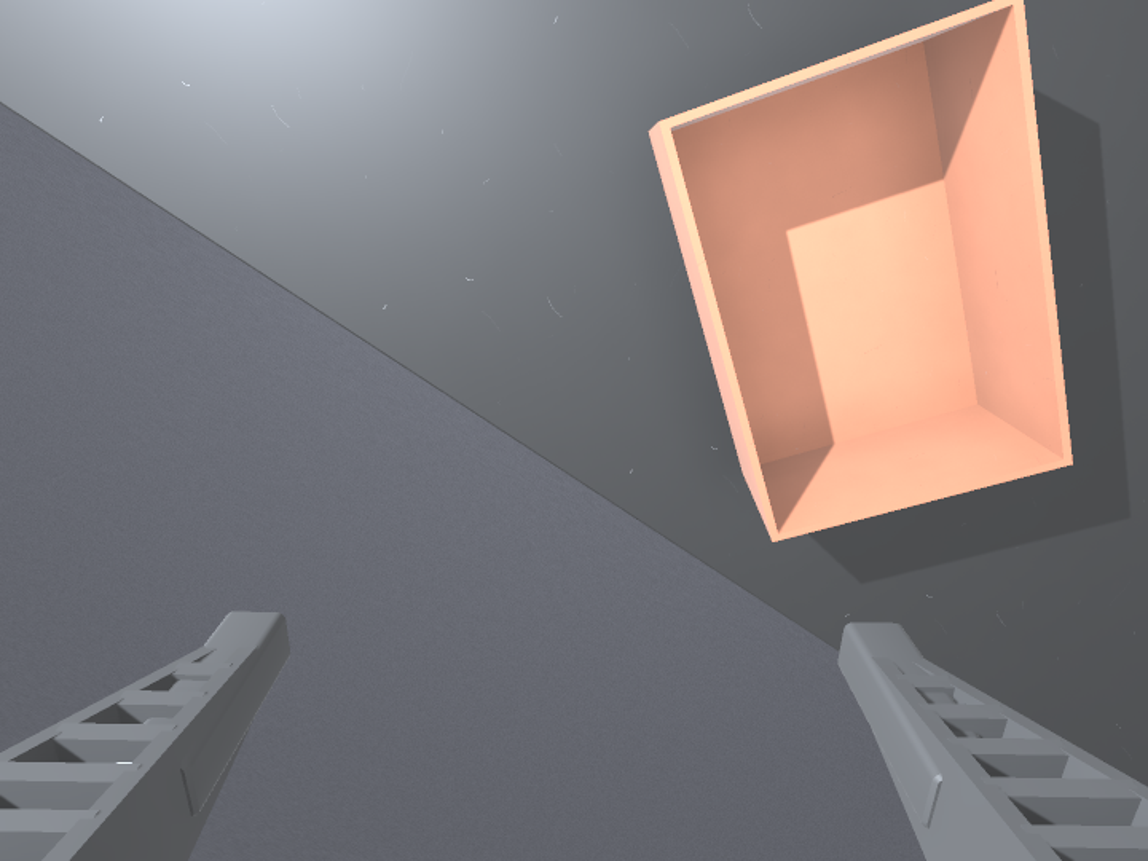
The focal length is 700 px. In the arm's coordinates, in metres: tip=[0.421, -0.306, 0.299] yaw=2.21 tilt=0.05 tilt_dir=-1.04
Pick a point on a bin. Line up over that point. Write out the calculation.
Bin: at (877, 271)
Spot straight below the gripper: (597, 302)
Error right in the picture ≈ 0.156 m
Error up in the picture ≈ 0.021 m
Picture right, in the arm's axes = (cos(yaw), sin(yaw)) = (cos(2.21), sin(2.21)) = (-0.597, 0.803)
Picture up, in the arm's axes = (-sin(yaw), cos(yaw)) = (-0.803, -0.597)
Move = error right × picture right + error up × picture up = 0.156 × (-0.597, 0.803) + 0.021 × (-0.803, -0.597) = (-0.110, 0.113) m
Target = tip + move = (0.421, -0.306) + (-0.110, 0.113) = (0.311, -0.193) m
Length of the move = √((-0.110)² + 0.113²) = 0.158 m
Lined up to begin with (within 0.02 m)? 0.158 ≥ 0.02, so no
